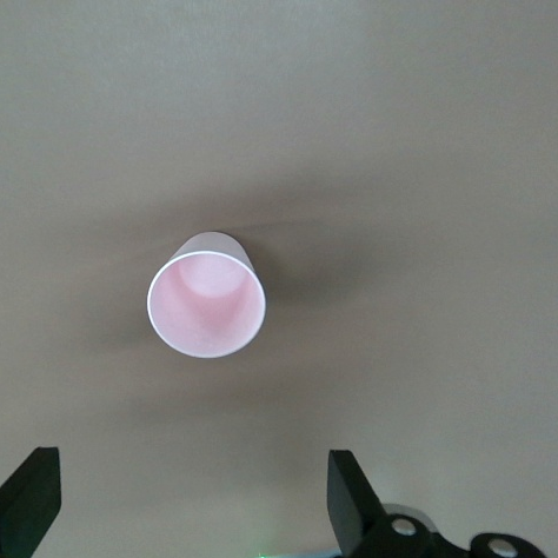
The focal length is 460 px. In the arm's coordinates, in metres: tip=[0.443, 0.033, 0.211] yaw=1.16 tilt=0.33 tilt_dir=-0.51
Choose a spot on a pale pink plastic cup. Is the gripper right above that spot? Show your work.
Pale pink plastic cup: pixel (206, 299)
Where the gripper would land: (220, 254)
Offset right in the picture ~ -0.011 m
Offset up in the picture ~ -0.037 m
Picture right, in the arm's axes = (cos(yaw), sin(yaw)) = (cos(1.16), sin(1.16)) = (0.399, 0.917)
Picture up, in the arm's axes = (-sin(yaw), cos(yaw)) = (-0.917, 0.399)
Move = offset right * picture right + offset up * picture up = -0.011 * (0.399, 0.917) + (-0.037) * (-0.917, 0.399) = (0.030, -0.025) m
New position = tip + move = (0.443, 0.033) + (0.030, -0.025) = (0.473, 0.008) m
Distance to move = sqrt(0.030**2 + (-0.025)**2) = 0.039 m
Lined up (within 0.02 m)? 0.039 >= 0.02, so no
